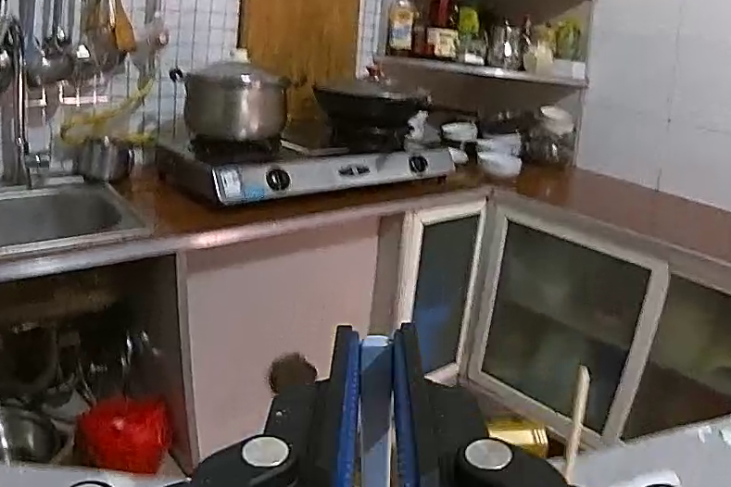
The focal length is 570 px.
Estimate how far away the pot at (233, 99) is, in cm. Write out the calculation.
Actual span ~ 25.2 cm
Edge pixels: (183, 116), (289, 84)
Span in pixels = sqrt((289 - 183)**2 + (116 - 84)**2) = 111 px
Depth = focal length * actual span / span in pixels = 570 * 25.2 / 111 = 129.4 cm
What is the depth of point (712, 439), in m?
0.519
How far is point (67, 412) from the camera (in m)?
1.246
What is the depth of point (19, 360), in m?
1.191
